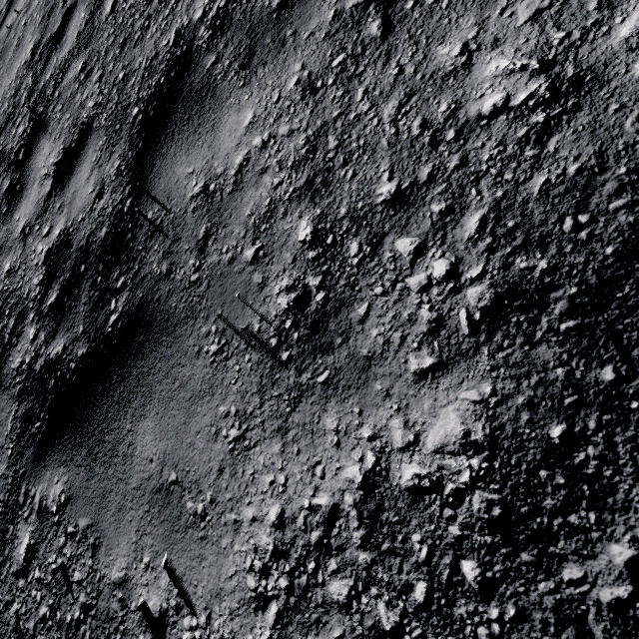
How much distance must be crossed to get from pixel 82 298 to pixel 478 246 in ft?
7.47

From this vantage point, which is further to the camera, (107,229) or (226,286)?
(107,229)

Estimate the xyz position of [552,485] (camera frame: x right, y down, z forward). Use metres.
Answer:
(0.56, 0.40, 0.77)

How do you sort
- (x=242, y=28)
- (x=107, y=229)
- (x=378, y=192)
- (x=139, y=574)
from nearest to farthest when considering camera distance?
(x=378, y=192)
(x=139, y=574)
(x=242, y=28)
(x=107, y=229)

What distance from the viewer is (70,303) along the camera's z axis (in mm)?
2111

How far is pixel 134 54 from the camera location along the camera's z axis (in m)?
2.36

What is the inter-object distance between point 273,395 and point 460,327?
2.29 feet

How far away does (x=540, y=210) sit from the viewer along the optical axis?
89 centimetres

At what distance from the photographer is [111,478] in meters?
1.57

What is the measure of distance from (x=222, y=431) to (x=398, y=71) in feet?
5.09

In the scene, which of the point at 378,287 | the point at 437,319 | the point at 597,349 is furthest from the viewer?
the point at 378,287

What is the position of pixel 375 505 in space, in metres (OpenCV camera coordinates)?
(0.17, 0.55, 0.95)

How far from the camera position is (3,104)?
3.84 metres

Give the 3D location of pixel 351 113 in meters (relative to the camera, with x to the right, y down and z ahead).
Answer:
(0.13, -0.82, 1.27)

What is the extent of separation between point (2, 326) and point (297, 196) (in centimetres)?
282

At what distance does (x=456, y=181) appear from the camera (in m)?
1.02

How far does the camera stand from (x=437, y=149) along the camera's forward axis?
107cm

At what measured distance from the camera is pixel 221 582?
1162 mm

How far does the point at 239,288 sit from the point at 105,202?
147cm

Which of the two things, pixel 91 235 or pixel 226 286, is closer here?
pixel 226 286

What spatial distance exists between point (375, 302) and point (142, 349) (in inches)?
49.7

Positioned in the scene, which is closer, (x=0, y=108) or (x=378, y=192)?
(x=378, y=192)

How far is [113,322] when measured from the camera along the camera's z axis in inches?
71.8
